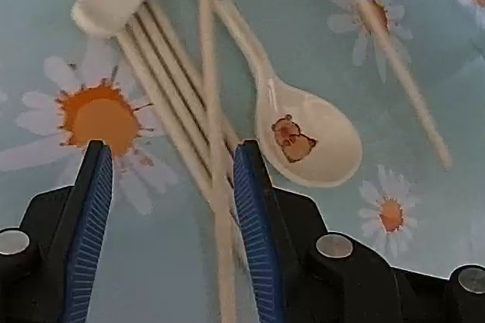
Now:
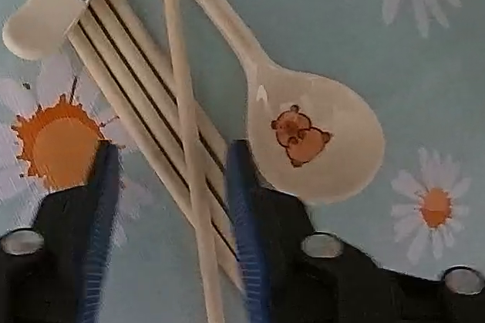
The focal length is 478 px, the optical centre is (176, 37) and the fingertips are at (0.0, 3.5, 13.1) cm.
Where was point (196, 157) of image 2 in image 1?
[219, 147]
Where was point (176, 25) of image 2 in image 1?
[209, 34]
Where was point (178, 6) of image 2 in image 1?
[210, 20]
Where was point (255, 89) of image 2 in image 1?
[266, 97]
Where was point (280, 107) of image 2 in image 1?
[278, 114]
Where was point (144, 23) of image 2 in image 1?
[177, 31]
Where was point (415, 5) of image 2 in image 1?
[377, 55]
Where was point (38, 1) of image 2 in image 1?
out of view
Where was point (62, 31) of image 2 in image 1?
[122, 20]
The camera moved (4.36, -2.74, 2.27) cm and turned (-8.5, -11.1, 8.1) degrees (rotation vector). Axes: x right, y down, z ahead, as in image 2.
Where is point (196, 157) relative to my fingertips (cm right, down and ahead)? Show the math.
Match in image 1: (219, 147)
Lens distortion: small
Without the rotation = (219, 147) rotated by (8.5, 11.1, -8.1) degrees = (324, 63)
Parallax in x = 324 − 196 = 128 px
Pixels from centre = 324 − 176 = 148 px
Depth = (focal length × move right − pixels from centre × move ahead) / parallax = (478 × 4.36 − 148 × 2.27) / 128 = (2084.08 − 335.96) / 128 = 1748.12 / 128 = 13.7 cm
Right of the camera = (x − centre x) × depth / focal length = (196 − 176) × 13.7 / 478 = 0.6 cm
Down from the camera = (y − centre y) × depth / focal length = (157 − 37) × 13.7 / 478 = 3.4 cm
From the fingertips = (right, down, depth) − fingertips = (0.6, 3.4, 13.7) − (0.0, 3.5, 13.1) = (0.6, -0.1, 0.6) cm
Between the fingers? maybe
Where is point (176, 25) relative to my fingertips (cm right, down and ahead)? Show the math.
Match in image 1: (209, 34)
Lens distortion: small
Without the rotation = (209, 34) rotated by (8.5, 11.1, -8.1) degrees = (299, -50)
Parallax in x = 299 − 176 = 123 px
Pixels from centre = 299 − 176 = 123 px
Depth = (focal length × move right − pixels from centre × move ahead) / parallax = (478 × 4.36 − 123 × 2.27) / 123 = (2084.08 − 279.21) / 123 = 1804.87 / 123 = 14.7 cm
Right of the camera = (x − centre x) × depth / focal length = (176 − 176) × 14.7 / 478 = 0.0 cm
Down from the camera = (y − centre y) × depth / focal length = (25 − 37) × 14.7 / 478 = -0.4 cm
From the fingertips = (right, down, depth) − fingertips = (0.0, -0.4, 14.7) − (0.0, 3.5, 13.1) = (0.0, -3.9, 1.6) cm
Between the fingers? no
